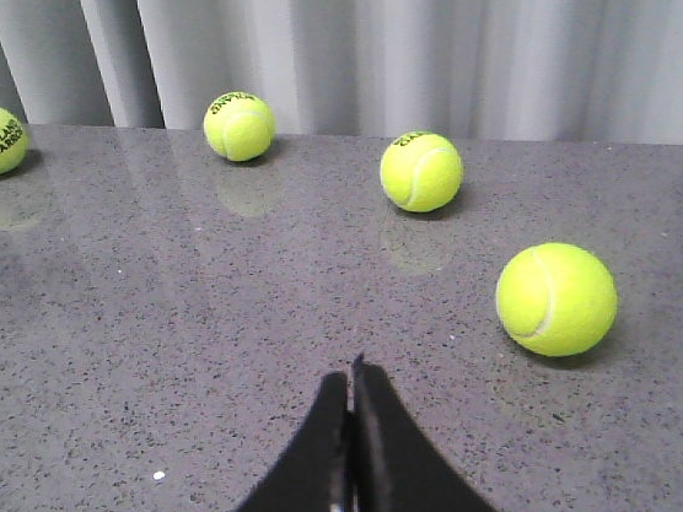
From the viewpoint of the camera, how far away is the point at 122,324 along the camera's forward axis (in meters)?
0.414

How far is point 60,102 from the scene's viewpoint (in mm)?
728

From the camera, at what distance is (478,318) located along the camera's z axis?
1.315 ft

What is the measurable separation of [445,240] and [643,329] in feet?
0.511

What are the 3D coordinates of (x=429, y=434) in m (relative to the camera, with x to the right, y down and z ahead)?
(0.047, 0.095, 0.326)

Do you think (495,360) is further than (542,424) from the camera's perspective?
Yes

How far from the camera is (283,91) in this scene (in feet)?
2.136

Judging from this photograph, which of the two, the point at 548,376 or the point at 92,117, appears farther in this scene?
the point at 92,117

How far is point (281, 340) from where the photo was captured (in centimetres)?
39.3

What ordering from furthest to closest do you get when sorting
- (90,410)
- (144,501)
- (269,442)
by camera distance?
(90,410) → (269,442) → (144,501)

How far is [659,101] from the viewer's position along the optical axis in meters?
0.599

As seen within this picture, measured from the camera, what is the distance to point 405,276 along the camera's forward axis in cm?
44.2

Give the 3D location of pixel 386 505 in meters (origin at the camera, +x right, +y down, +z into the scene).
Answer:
(0.005, 0.029, 0.072)

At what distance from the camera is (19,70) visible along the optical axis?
69.5 cm

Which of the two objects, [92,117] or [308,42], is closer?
[308,42]

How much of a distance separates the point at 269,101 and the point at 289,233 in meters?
0.233

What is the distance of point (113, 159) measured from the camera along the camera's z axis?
2.089ft

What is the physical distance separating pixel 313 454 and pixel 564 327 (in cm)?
28.2

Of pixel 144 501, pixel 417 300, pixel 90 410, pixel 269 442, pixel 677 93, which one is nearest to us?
pixel 144 501

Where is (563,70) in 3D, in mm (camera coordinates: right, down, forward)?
(218, -182, 596)

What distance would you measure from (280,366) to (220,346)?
45 mm

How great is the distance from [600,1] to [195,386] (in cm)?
49.9

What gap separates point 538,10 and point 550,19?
1.4 cm
